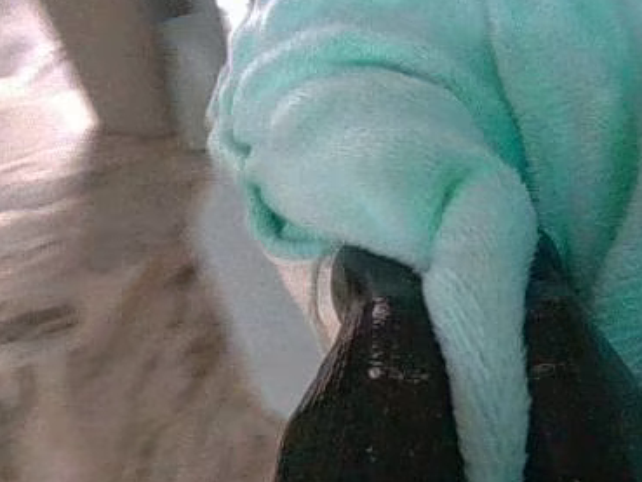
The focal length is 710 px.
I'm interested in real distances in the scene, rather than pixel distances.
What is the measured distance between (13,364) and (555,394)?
1.273m

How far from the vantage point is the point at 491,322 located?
0.064m

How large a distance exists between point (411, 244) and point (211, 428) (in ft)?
3.424

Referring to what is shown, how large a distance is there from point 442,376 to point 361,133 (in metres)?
0.034

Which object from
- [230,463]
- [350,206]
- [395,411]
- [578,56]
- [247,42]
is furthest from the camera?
[230,463]

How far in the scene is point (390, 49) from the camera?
0.335ft

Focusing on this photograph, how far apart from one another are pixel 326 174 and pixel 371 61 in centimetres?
2.5

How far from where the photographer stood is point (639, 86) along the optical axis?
101 millimetres

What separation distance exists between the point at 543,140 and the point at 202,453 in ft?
3.325

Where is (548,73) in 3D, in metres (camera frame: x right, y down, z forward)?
(0.034, -0.025, 0.103)

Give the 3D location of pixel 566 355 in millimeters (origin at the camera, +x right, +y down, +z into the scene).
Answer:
(22, 10, 62)

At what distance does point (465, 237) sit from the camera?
69mm

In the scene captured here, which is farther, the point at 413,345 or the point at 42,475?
the point at 42,475

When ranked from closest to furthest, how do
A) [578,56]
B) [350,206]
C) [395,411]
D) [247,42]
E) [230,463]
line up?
1. [395,411]
2. [350,206]
3. [578,56]
4. [247,42]
5. [230,463]

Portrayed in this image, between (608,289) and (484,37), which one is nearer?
(608,289)

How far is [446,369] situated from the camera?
0.065m

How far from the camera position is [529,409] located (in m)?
0.061

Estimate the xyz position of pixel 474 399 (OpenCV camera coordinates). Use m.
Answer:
(0.014, 0.014, 0.062)

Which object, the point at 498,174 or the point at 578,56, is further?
the point at 578,56

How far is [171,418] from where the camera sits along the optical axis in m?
1.091

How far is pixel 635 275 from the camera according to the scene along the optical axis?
0.280 ft

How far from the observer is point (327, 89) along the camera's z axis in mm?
98
